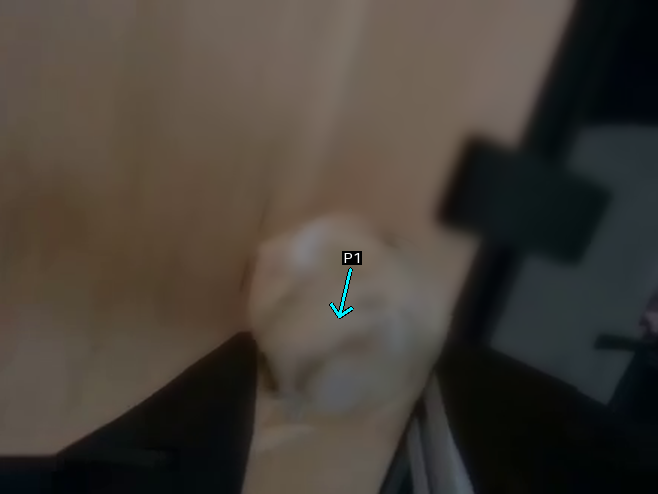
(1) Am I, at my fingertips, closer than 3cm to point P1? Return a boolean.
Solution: true
